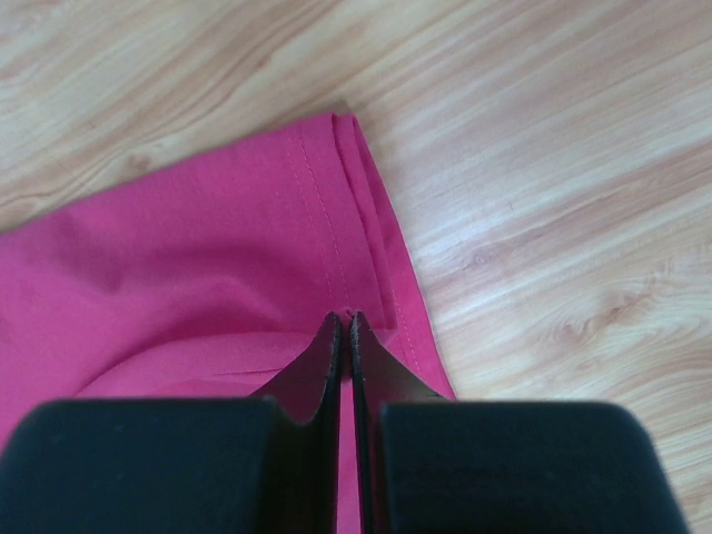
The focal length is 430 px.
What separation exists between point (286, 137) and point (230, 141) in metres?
0.025

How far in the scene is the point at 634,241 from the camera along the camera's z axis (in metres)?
0.192

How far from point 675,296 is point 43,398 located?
0.324 meters

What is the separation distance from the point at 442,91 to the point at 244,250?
11.0 centimetres

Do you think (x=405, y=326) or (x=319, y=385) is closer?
(x=319, y=385)

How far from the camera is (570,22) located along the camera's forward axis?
167 millimetres

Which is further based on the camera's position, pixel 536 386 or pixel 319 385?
pixel 536 386

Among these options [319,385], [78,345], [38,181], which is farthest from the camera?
[78,345]

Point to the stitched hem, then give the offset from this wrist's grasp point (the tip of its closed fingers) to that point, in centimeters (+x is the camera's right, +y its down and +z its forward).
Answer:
(339, 216), offset (-0.4, -4.2, 4.0)

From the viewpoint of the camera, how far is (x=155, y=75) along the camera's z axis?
7.03 inches

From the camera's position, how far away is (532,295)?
0.201m

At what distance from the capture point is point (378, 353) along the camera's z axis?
10.5 centimetres

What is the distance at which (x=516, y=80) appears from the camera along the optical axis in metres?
0.174

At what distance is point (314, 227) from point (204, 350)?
0.085 metres

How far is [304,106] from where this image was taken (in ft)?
0.592

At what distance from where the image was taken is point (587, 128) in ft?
0.586

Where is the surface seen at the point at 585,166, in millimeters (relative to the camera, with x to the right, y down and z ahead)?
(101, -42, 183)

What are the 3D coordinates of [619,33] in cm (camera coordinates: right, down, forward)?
(10.6, -9.1, 16.8)
